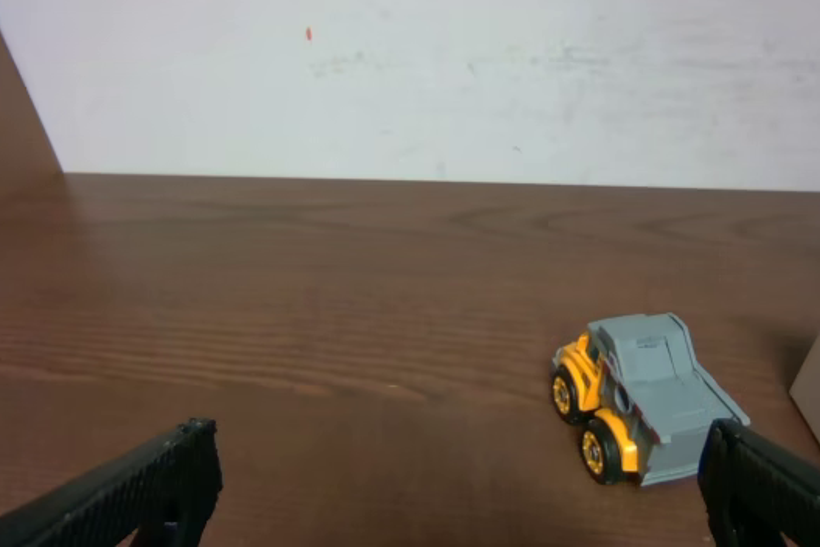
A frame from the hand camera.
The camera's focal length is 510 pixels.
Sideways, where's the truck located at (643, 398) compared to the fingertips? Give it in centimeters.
Estimate: 9.3 centimeters right.

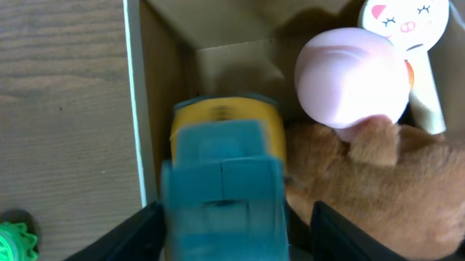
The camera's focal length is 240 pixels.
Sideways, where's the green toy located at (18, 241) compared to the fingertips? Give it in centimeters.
Estimate: 18.2 centimeters left.

